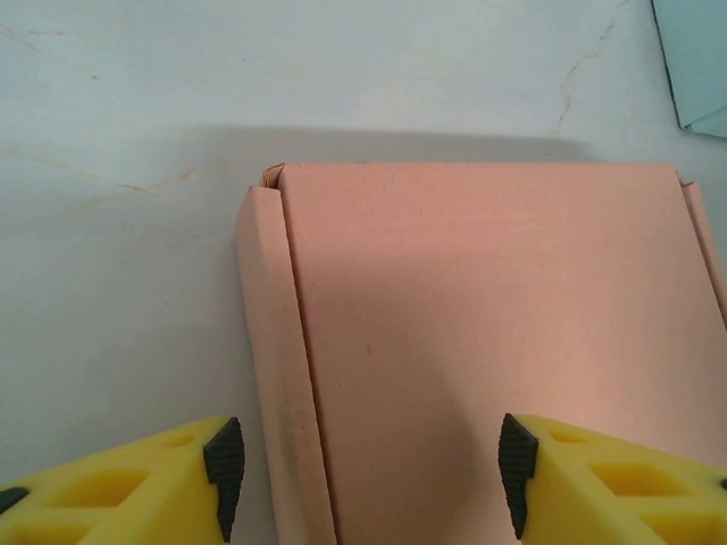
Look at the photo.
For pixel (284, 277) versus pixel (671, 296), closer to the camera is pixel (284, 277).
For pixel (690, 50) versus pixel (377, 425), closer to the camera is pixel (377, 425).
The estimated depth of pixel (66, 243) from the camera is 11.3 centimeters.
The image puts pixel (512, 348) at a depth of 11.4 centimeters.
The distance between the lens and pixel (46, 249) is 11.1 centimeters.
